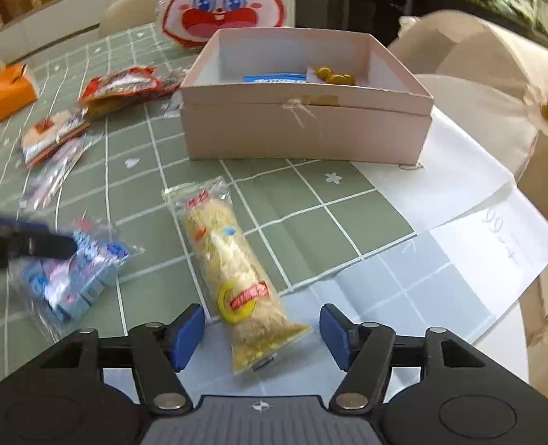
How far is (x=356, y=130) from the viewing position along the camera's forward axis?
0.745 feet

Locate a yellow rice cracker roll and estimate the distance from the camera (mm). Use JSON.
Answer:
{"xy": [232, 263], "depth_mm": 157}

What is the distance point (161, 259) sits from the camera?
18.7 centimetres

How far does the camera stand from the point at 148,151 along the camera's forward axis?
0.868 ft

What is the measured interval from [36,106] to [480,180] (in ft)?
2.054

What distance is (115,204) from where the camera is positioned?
21.9 centimetres

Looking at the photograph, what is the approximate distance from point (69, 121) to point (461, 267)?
16.01 inches

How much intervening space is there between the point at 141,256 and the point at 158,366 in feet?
0.450

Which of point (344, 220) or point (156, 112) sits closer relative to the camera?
point (344, 220)

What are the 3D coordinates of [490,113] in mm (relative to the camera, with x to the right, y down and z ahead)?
(300, -154, 329)

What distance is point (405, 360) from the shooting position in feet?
0.270

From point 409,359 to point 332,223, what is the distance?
0.130m

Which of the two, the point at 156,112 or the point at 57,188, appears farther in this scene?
the point at 156,112

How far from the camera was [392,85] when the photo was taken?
0.923 feet

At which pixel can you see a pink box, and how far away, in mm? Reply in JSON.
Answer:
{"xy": [306, 95], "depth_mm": 208}

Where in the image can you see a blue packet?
(273, 78)

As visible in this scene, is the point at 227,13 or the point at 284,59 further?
the point at 227,13

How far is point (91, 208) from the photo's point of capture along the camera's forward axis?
0.713 feet

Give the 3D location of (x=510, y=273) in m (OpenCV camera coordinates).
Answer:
(0.177, 0.035, 0.178)

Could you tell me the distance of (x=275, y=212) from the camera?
0.211 meters
